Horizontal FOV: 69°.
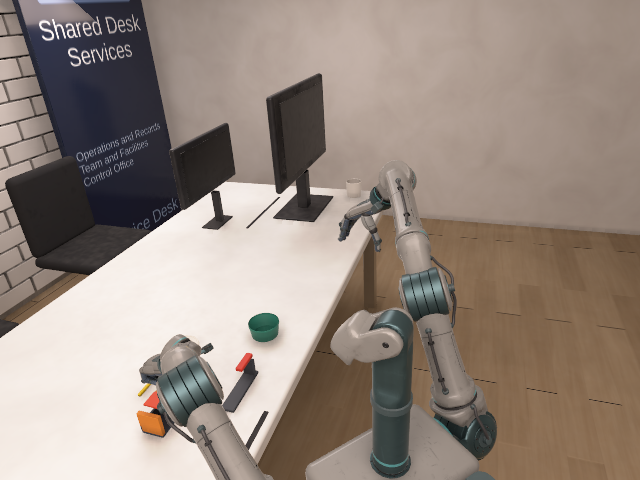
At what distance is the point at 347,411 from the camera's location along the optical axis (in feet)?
7.455

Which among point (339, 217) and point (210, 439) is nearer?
point (210, 439)

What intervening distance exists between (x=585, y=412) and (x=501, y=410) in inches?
15.05

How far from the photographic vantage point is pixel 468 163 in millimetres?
3856

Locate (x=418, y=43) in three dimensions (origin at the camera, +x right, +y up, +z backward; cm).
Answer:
(75.6, 150.9, -356.7)

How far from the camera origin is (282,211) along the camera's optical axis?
2.586 m

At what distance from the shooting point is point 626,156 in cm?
346.8

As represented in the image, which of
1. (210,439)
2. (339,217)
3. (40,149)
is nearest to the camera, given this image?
(210,439)

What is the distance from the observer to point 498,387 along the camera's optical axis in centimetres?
235.5

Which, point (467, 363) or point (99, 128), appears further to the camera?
point (99, 128)

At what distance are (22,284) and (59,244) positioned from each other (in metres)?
0.683

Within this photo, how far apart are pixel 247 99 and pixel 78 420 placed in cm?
339.4

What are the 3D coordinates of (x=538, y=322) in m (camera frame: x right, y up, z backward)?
(1.315, -0.496, -2.795)

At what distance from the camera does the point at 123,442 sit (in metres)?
1.264

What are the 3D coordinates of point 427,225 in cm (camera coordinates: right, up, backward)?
(94.0, 12.7, -406.3)

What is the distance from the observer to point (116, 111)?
3554 mm

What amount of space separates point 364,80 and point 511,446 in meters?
2.882

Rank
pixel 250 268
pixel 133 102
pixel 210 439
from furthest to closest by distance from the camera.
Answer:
1. pixel 133 102
2. pixel 250 268
3. pixel 210 439

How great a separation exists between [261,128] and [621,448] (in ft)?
11.569

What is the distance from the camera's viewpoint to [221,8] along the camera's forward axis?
12.869 feet

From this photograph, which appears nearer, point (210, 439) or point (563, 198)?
point (210, 439)

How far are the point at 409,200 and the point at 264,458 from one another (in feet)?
5.088

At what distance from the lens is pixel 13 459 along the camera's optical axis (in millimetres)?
1235
